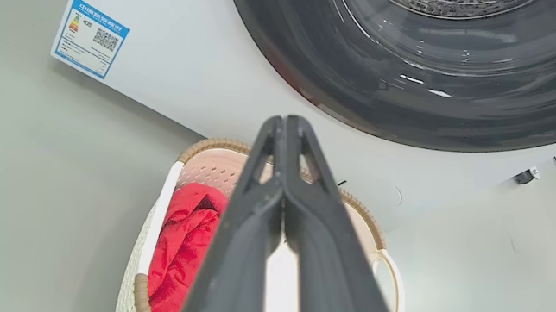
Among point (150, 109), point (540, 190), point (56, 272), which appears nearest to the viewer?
point (56, 272)

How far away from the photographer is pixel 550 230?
4.208ft

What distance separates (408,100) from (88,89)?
405 mm

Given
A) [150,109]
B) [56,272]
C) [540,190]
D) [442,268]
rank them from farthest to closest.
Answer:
1. [540,190]
2. [442,268]
3. [150,109]
4. [56,272]

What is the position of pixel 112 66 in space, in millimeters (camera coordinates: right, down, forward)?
(-213, -116, 538)

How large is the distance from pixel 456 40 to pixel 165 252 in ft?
1.214

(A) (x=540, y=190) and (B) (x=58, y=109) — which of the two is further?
(A) (x=540, y=190)

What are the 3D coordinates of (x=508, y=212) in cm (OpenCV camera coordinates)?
(62.8, 15.4, 116.3)

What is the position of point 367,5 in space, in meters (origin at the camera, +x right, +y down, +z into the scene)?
(0.093, -0.156, 0.425)

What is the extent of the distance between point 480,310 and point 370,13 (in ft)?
2.401

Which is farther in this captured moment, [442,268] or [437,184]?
[442,268]

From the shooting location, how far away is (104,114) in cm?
55.4

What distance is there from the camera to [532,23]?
427 mm

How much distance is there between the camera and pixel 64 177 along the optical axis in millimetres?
486

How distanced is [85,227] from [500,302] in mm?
880

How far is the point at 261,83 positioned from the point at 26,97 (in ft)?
0.916

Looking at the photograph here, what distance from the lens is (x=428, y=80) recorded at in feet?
1.494

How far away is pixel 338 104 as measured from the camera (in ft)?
1.568

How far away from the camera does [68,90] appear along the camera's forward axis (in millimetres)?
533

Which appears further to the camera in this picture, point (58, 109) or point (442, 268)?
point (442, 268)

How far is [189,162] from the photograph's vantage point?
17.22 inches

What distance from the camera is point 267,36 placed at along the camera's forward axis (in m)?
0.434

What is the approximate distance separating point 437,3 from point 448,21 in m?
0.025
